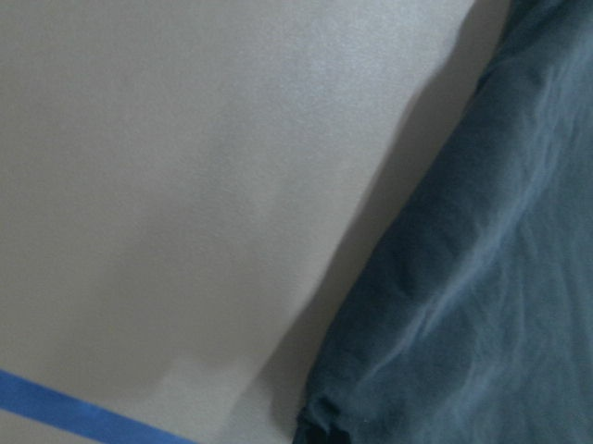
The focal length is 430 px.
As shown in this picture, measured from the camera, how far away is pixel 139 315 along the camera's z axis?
150mm

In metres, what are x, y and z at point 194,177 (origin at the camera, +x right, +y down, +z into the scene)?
(-0.037, -0.017, 0.153)

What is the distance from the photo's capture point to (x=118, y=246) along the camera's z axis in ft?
0.471

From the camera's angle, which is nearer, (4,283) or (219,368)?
(4,283)

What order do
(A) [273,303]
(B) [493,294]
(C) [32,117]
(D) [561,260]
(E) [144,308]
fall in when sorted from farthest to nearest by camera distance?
1. (D) [561,260]
2. (B) [493,294]
3. (A) [273,303]
4. (E) [144,308]
5. (C) [32,117]

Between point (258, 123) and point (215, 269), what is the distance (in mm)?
58

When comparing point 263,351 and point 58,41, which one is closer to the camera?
point 58,41

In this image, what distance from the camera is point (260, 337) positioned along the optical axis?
0.576ft

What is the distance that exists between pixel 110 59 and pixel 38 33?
0.066 feet

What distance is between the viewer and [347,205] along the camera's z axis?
18.9 centimetres

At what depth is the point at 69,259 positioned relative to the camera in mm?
136

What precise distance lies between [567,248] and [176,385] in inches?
9.00

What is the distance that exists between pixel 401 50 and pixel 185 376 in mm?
164

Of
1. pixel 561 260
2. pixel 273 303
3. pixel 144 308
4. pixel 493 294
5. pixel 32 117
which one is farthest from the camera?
pixel 561 260

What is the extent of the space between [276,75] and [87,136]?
0.232 feet

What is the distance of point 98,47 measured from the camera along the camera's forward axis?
0.434ft

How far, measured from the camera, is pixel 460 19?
0.682 ft

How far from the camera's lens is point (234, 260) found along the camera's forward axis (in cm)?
16.6

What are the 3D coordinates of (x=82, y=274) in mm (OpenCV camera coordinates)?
(-69, 16, 139)

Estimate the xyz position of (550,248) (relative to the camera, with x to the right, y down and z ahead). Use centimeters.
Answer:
(14.5, 1.4, 24.6)

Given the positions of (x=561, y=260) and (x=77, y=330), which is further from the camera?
(x=561, y=260)

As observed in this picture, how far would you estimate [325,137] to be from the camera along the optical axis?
17.9 centimetres

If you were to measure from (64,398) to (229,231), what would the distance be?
78 millimetres
